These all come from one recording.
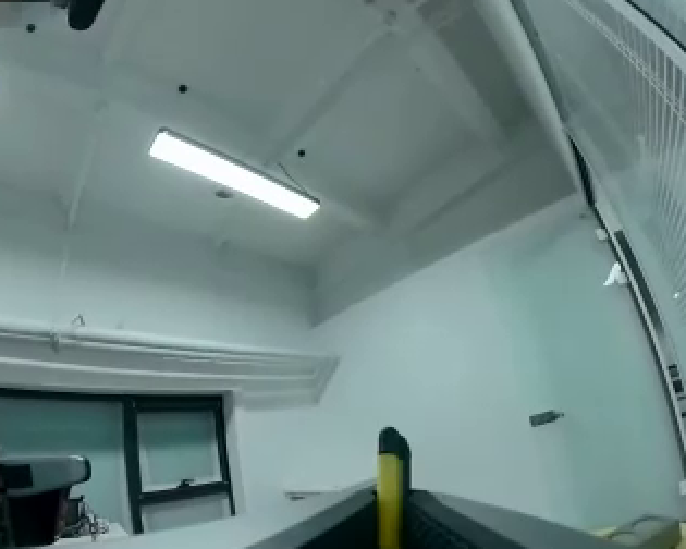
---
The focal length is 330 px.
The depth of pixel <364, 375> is 3.1 m.
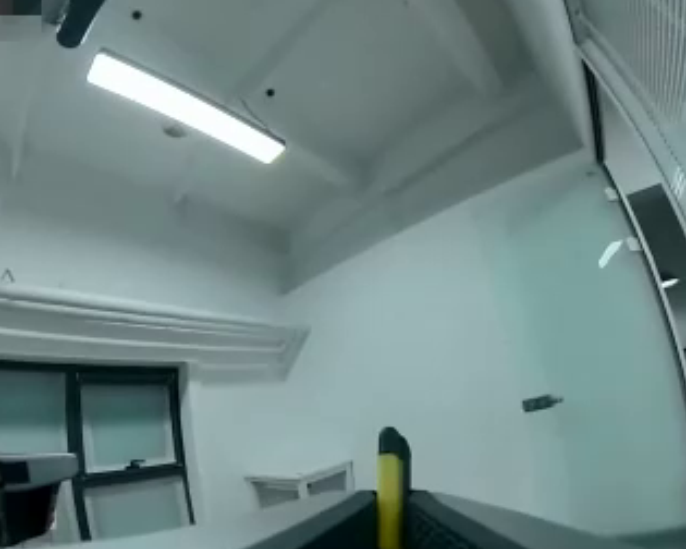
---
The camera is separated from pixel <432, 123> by 2.8 m.
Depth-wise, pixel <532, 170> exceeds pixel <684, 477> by 1.1 m.
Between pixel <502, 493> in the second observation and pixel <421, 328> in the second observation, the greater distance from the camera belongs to pixel <421, 328> in the second observation.
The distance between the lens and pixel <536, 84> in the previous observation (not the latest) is 1.4 m.
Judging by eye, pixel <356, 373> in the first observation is 3.2 m from the camera.
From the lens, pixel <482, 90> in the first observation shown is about 2.4 m away.
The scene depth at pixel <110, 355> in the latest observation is 2.3 m.
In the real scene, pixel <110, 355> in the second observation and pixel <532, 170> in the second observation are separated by 3.3 m, point to point.
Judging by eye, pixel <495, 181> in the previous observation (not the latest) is 2.7 m from the camera.
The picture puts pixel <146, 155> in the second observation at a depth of 2.6 m.
